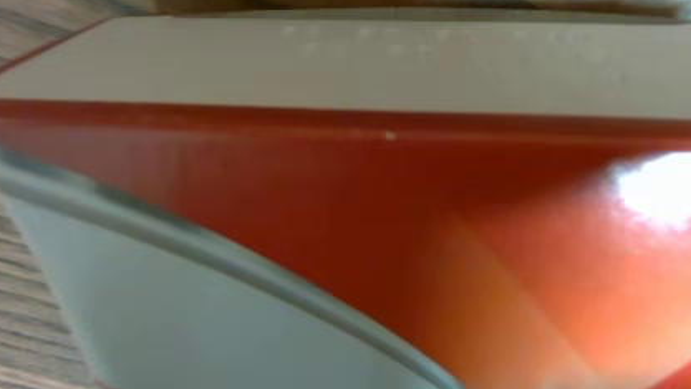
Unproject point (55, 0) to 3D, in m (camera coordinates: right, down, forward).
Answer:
(-0.037, -0.025, 0.074)

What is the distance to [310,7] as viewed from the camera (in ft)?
0.224

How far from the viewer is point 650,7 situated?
0.060 metres

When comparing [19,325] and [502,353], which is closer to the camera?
[502,353]

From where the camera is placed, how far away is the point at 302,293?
51mm

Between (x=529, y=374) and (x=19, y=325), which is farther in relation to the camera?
(x=19, y=325)

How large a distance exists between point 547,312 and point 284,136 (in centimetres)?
2.8

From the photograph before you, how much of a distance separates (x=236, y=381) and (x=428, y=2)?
0.049m

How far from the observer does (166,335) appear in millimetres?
57

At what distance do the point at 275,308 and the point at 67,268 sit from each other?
0.021m

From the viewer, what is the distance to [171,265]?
0.053 metres

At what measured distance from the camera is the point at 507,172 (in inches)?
1.65

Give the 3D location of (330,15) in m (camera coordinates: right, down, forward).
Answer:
(-0.002, -0.022, 0.067)

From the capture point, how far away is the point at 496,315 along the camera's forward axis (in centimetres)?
4.9

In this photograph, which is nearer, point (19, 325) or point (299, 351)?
point (299, 351)

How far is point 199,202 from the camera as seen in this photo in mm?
49

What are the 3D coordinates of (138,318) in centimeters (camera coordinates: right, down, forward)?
(-2.0, 1.2, 5.7)

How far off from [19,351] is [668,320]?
11.8 centimetres

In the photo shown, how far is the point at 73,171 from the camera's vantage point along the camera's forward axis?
50mm
